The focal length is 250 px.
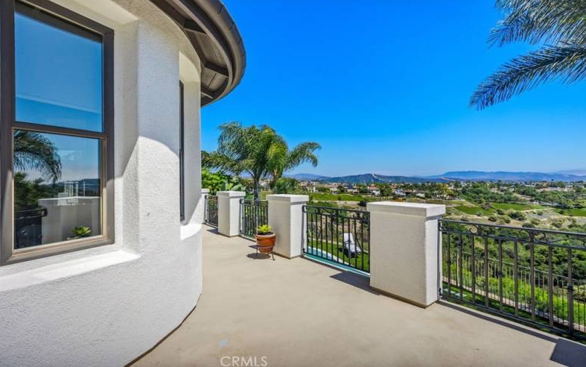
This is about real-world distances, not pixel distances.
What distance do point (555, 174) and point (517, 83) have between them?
23.8 metres

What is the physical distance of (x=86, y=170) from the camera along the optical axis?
7.96 ft

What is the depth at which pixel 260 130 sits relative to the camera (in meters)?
14.4

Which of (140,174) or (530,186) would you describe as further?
(530,186)

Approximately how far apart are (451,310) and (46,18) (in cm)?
551

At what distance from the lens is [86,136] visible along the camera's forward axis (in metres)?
2.41

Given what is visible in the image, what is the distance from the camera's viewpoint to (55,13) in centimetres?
219

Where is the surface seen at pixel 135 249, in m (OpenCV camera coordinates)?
(-1.58, 0.66, 2.56)

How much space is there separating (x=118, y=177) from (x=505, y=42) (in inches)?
350

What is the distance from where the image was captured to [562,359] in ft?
8.33

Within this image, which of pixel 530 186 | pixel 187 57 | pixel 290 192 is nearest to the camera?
pixel 187 57

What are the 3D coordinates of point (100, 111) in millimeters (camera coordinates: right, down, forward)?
(-1912, -713, 2524)

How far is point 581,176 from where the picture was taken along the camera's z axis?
16.8 metres

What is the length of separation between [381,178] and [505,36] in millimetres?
18365

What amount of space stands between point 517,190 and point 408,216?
1912cm

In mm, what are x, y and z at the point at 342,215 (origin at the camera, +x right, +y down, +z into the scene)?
(1073, 679, 5469)

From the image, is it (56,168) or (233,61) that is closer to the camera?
(56,168)

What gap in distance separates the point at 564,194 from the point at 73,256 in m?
21.0

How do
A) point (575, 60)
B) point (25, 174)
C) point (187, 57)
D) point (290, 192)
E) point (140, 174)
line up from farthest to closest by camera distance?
point (290, 192)
point (575, 60)
point (187, 57)
point (140, 174)
point (25, 174)

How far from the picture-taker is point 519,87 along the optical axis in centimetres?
644

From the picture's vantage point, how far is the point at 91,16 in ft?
7.90

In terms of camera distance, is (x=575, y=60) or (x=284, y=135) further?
(x=284, y=135)

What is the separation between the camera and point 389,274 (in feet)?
13.1
